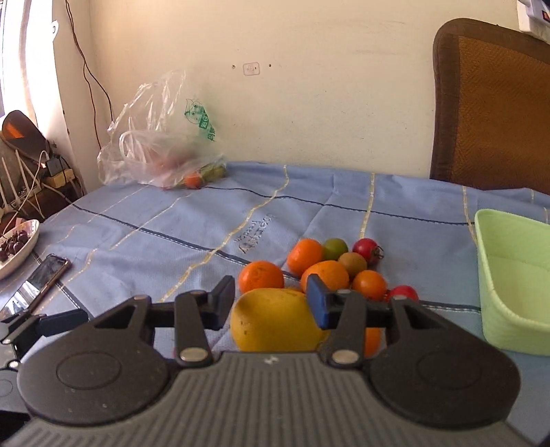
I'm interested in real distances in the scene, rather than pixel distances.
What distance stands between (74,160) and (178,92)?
0.454 metres

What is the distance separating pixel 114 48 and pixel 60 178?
42.0 cm

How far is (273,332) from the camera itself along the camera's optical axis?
137mm

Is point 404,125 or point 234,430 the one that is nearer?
point 234,430

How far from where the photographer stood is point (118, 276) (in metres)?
0.268

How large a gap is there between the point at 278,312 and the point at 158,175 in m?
0.402

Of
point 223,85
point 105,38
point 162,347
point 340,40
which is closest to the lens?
point 162,347

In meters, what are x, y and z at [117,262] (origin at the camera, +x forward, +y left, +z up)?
(0.290, 0.198, -0.053)

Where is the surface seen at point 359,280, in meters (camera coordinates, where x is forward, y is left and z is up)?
(0.203, -0.075, -0.049)

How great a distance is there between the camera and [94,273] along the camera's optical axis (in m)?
0.276

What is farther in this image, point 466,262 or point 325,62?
point 325,62

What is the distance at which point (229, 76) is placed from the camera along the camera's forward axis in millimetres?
436

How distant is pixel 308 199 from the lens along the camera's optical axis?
39.6 cm

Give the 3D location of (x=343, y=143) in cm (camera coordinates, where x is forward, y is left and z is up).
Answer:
(41.6, -12.6, 13.4)

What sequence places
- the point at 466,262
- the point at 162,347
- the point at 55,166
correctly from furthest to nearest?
the point at 55,166 > the point at 466,262 > the point at 162,347

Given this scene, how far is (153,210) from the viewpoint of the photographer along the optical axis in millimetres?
417

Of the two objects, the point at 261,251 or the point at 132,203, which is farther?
the point at 132,203

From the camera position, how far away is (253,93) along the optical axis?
17.23 inches

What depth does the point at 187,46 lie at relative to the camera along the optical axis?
0.433 m

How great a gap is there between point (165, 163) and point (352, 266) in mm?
385

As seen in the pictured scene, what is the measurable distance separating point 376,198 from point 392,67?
21.2 cm

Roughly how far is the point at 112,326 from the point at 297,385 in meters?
0.060

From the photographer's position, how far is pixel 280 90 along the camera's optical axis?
41.3cm
